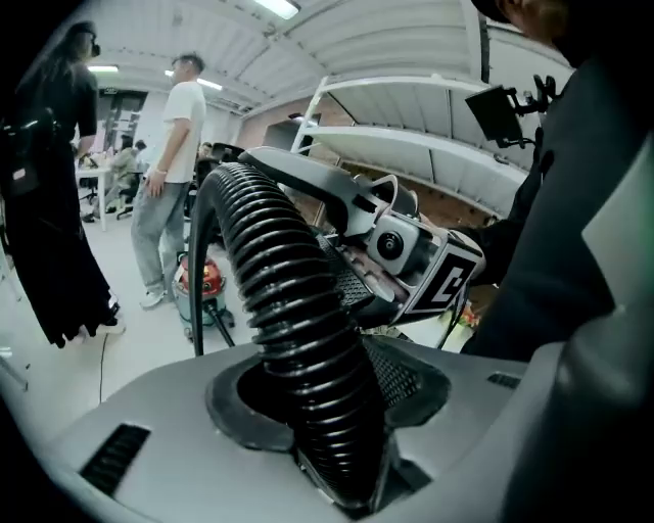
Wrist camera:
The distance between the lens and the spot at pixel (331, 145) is 119.9cm.
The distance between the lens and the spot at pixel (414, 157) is 80.5cm.
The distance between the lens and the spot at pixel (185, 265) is 70.0cm.
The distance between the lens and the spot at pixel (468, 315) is 70.1cm.
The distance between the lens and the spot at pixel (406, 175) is 117.2cm.
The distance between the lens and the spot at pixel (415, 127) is 99.5cm.
